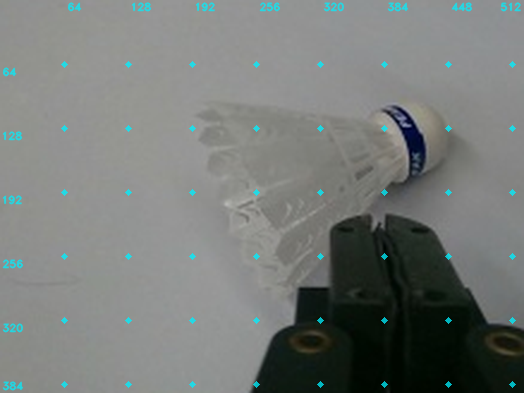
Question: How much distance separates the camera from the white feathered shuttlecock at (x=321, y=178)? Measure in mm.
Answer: Depth: 142 millimeters.

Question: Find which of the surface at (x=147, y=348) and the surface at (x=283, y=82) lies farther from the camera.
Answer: The surface at (x=283, y=82) is more distant.

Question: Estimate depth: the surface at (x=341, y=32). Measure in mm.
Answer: I'd say 226 millimeters.

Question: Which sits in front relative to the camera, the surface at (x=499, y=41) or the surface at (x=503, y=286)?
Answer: Pretty sure it's the surface at (x=503, y=286).

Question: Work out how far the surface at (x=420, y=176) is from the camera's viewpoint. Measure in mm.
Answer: I'd say 180 millimeters.

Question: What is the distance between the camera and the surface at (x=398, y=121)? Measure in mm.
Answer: 168 millimeters.

